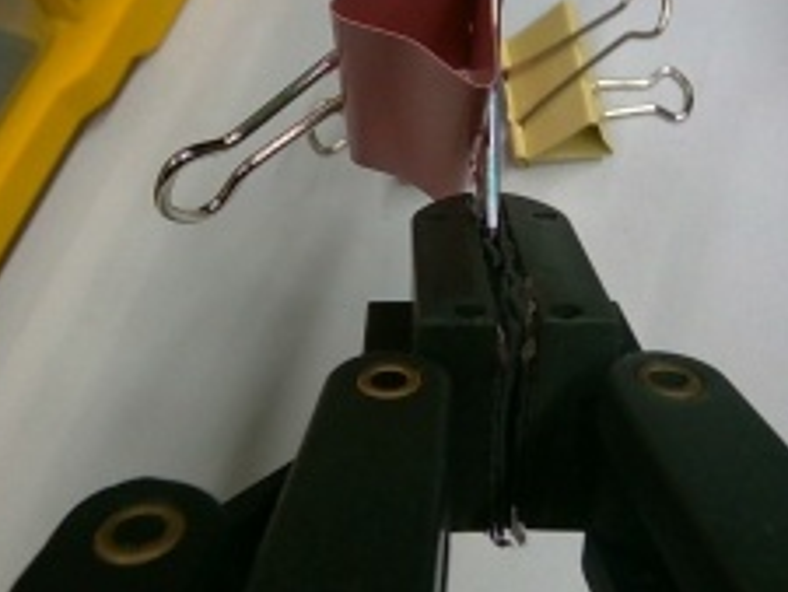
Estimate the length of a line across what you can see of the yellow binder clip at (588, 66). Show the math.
Actual size: about 4.4 cm
Edge pixels: (573, 4), (610, 154)
Size in the image = sqrt((610 - 573)^2 + (154 - 4)^2) = 154 px
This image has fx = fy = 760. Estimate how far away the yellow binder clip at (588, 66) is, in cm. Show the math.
Distance from the camera = focal length * actual size / size in the image = 760 * 4.4 / 154 = 21.7 cm
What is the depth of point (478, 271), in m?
0.089
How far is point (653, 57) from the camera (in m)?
0.231
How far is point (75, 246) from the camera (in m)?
0.214
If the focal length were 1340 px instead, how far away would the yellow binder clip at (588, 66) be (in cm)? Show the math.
Distance from the camera = focal length * actual size / size in the image = 1340 * 4.4 / 154 = 38.3 cm
